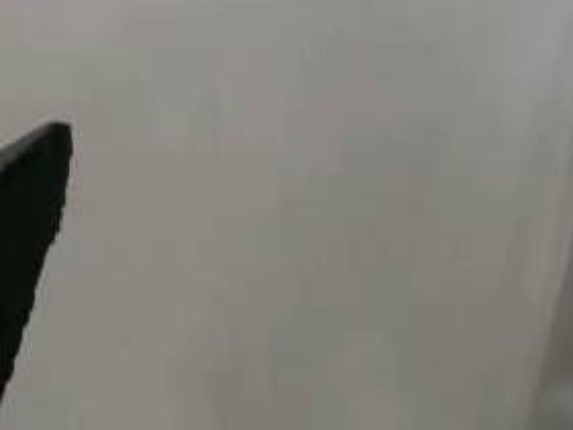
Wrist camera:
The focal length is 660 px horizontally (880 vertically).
Please tell me the depth of the surface at (121, 133) as seen from the camera. I need it in metres. A rough figure will do. -> 0.46 m, roughly.
Where along the depth axis is the surface at (86, 243), counting from the camera (metres)? A rough figure will do. -> The camera is 0.49 m from the surface at (86, 243).
How far is the surface at (86, 243) to the surface at (164, 178) (metres)? A rough figure will do. -> Straight line: 0.07 m.
What is the distance between the camera and the surface at (39, 367) (metres)? A rough figure will do. -> Approximately 0.52 m.
The surface at (49, 296) from the surface at (113, 25), distance (metres)? A rough figure will do. -> Close to 0.17 m.
The surface at (121, 133) is how far from the surface at (39, 367) (metres)? A rough figure will do. -> That's roughly 0.16 m.
i need the depth for the surface at (164, 178)
I need it in metres. A rough figure will do. -> Maybe 0.47 m.
